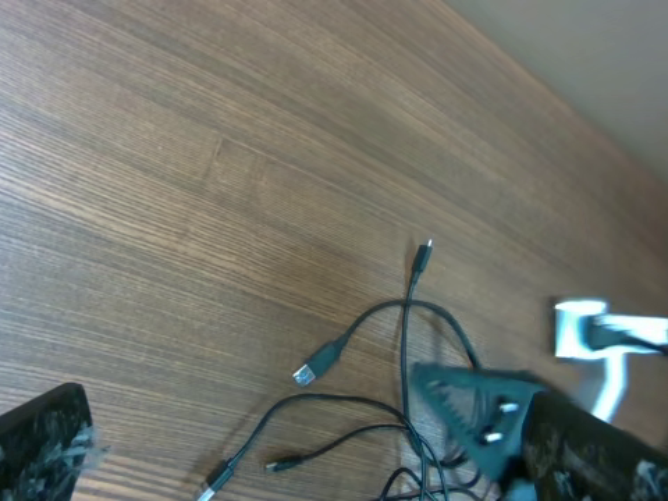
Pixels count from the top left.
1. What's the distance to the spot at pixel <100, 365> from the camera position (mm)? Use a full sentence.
From where the picture was taken, the spot at pixel <100, 365> is about 263 millimetres away.
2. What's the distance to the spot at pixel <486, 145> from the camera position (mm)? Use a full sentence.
From where the picture was taken, the spot at pixel <486, 145> is about 503 millimetres away.
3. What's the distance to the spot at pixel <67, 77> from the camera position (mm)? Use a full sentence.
From where the picture was taken, the spot at pixel <67, 77> is about 284 millimetres away.
